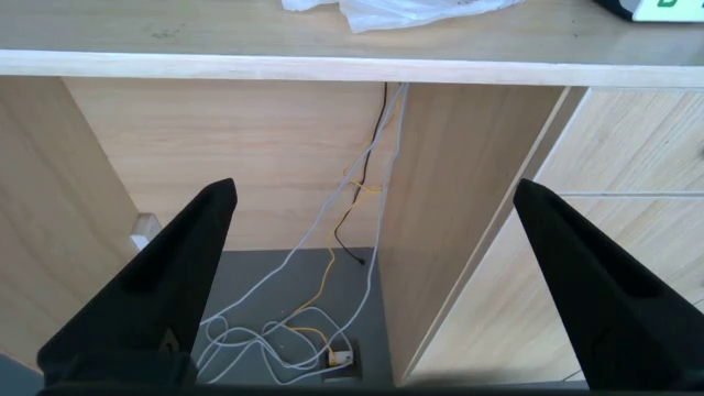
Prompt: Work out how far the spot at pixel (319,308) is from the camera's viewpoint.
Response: 111.5 centimeters

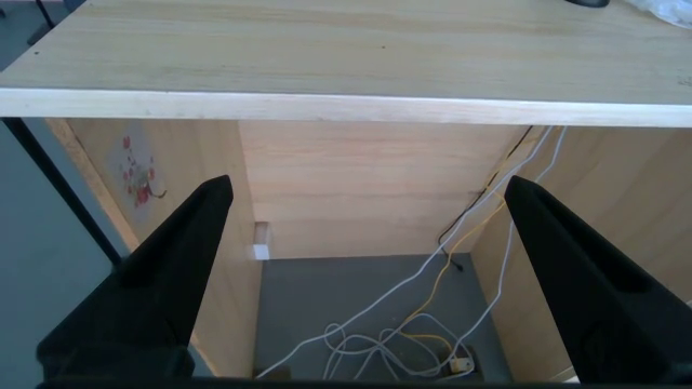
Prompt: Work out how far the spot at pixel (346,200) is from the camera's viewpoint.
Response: 100.3 centimeters

